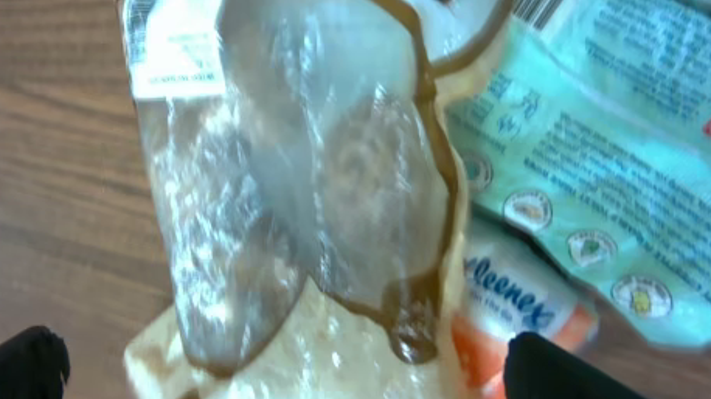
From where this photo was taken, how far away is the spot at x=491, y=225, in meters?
0.153m
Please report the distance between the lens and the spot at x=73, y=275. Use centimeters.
22.8cm
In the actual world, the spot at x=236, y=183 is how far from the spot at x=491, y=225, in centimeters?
7.6cm
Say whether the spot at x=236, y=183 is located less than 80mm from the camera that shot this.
no
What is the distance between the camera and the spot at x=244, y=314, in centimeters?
15.8cm
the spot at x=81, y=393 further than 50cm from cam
no
